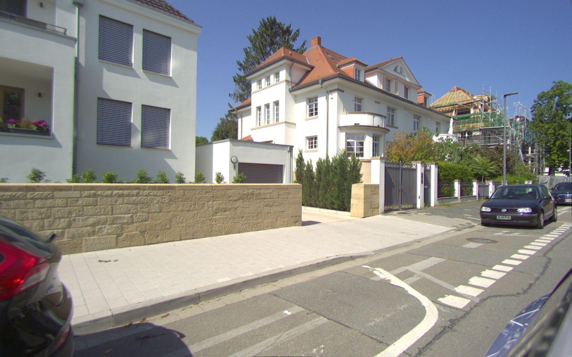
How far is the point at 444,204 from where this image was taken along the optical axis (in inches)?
623

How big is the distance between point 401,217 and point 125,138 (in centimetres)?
1105

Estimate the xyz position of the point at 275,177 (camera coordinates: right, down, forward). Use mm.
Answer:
(-330, 99, 14696)

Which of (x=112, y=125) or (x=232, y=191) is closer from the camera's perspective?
(x=232, y=191)

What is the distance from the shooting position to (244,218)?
7.90m

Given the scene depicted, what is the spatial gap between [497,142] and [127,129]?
4146cm

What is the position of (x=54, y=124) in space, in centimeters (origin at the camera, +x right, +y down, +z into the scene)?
(-679, -145, 883)

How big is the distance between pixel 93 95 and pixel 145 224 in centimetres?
708

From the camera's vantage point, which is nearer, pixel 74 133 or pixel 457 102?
pixel 74 133

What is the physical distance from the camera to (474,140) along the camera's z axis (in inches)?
1551

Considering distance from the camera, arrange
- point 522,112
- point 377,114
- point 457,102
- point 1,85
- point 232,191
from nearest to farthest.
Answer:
point 232,191
point 1,85
point 377,114
point 457,102
point 522,112

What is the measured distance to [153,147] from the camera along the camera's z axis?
1231 centimetres

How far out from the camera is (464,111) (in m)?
44.9

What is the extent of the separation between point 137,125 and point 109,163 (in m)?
1.74

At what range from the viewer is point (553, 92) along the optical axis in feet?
163

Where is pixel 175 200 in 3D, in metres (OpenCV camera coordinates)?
(-2.43, 0.56, 6.70)

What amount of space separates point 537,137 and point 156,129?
212ft

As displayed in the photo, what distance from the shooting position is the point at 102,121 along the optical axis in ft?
36.3

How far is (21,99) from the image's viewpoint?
10025mm

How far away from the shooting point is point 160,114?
40.7 ft

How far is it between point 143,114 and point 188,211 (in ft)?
22.7

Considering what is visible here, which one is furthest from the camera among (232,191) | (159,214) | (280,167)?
(280,167)

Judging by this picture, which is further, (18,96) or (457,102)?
(457,102)
